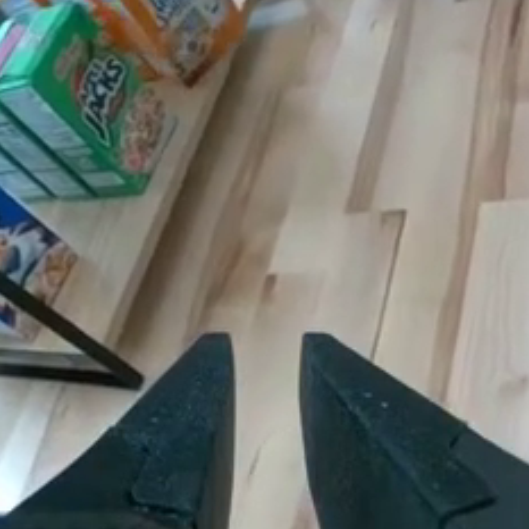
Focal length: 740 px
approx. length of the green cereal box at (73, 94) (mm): 126
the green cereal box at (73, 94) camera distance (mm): 482
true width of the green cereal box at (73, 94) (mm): 83
